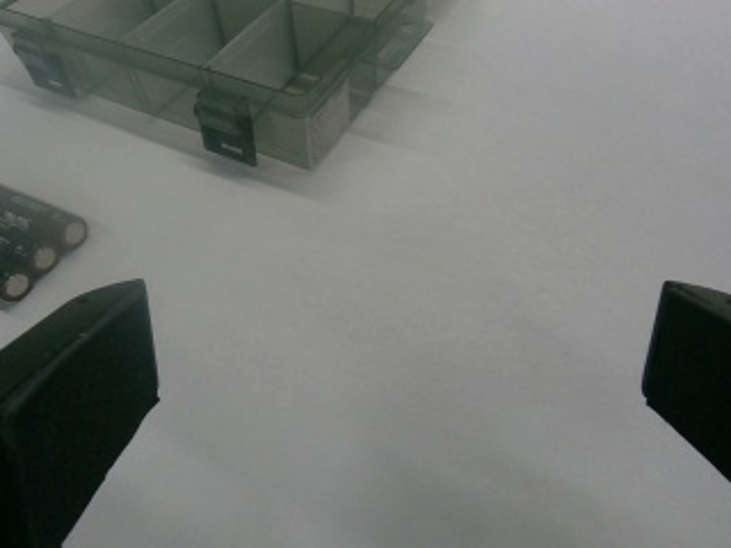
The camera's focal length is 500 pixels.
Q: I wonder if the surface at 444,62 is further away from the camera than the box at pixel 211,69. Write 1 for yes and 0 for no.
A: 1
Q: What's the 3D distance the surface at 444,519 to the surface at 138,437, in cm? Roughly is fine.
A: Roughly 10 centimeters.
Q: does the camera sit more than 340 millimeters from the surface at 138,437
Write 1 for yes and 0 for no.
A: 0
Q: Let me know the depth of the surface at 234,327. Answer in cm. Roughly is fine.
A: Around 18 centimeters.
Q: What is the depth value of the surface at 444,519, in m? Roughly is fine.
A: That's 0.14 meters.
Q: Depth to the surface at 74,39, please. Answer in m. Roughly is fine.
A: 0.23 meters.
